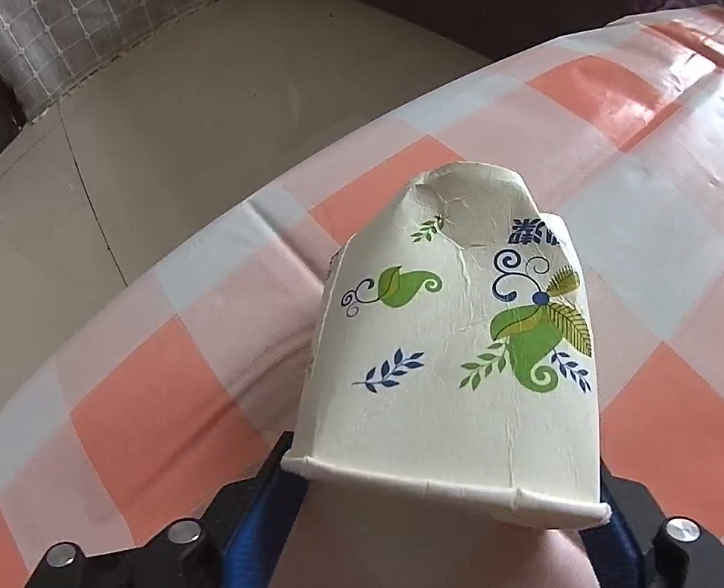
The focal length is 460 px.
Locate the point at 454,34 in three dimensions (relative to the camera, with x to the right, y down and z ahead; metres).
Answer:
(0.129, -0.411, 0.631)

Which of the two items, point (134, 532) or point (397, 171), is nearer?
point (134, 532)

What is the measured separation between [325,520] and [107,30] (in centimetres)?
108.8

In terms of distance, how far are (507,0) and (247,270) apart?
545mm

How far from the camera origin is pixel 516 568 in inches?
3.83

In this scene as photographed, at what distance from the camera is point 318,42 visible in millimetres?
713

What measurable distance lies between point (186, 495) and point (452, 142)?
152mm

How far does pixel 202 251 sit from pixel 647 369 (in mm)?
152

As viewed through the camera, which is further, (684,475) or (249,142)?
(249,142)

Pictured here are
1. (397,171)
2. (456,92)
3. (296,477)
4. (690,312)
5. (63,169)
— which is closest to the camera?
(296,477)

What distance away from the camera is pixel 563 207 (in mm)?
147

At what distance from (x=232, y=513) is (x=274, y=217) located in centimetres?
10.5

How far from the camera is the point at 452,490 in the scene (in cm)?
7.3

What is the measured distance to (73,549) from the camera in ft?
0.22

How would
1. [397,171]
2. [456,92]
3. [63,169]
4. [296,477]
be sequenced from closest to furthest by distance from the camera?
[296,477] → [397,171] → [456,92] → [63,169]

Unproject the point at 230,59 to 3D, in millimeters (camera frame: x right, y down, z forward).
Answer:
(-251, -420, 732)

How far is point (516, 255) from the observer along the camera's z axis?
0.10 metres

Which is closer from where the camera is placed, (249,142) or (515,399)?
(515,399)

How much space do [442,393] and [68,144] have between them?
89.6 centimetres

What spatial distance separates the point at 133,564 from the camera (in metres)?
0.07

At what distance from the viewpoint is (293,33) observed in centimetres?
74.6

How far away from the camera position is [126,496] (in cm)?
12.0

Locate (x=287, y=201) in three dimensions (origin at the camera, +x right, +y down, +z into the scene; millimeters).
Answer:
(-27, -33, 162)
